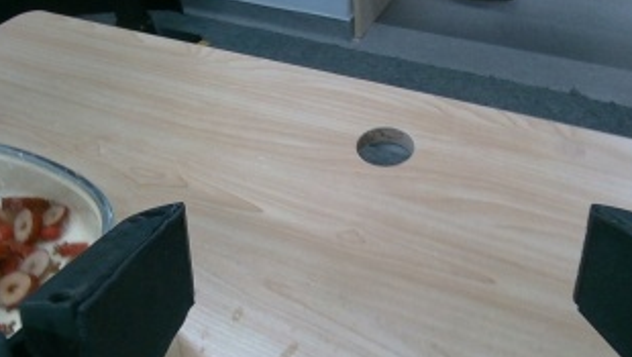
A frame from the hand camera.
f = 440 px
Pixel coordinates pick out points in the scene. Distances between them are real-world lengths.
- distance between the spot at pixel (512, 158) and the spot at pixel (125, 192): 0.322 meters
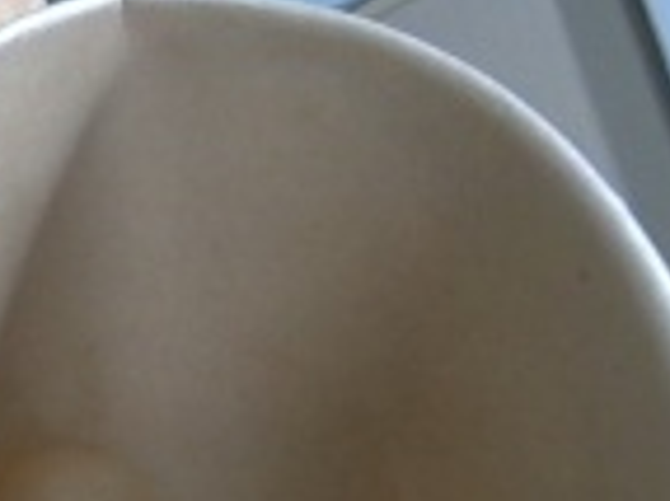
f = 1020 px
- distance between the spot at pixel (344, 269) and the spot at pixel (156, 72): 0.032 meters
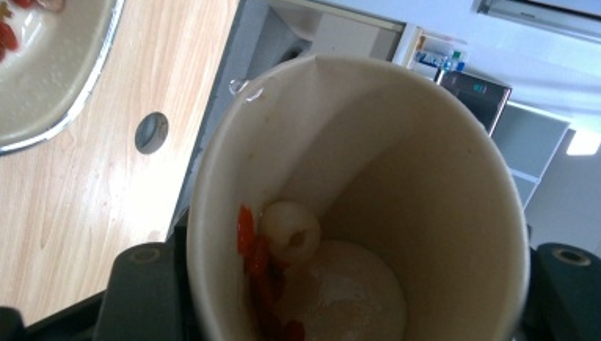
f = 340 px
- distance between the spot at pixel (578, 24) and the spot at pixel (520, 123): 0.800 meters
